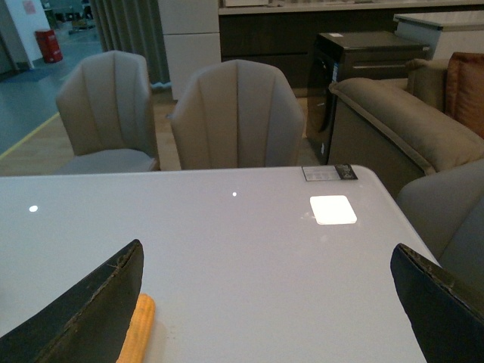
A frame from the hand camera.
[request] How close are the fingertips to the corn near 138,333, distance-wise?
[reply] Around 0.373 metres to the corn near 138,333.
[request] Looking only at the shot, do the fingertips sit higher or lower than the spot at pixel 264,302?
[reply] In the shot, the fingertips appear higher than the spot at pixel 264,302.
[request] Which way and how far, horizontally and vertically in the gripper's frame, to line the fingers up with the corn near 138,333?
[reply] Move 0.146 metres left and 0.299 metres down.
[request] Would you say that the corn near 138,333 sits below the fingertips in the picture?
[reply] Yes.
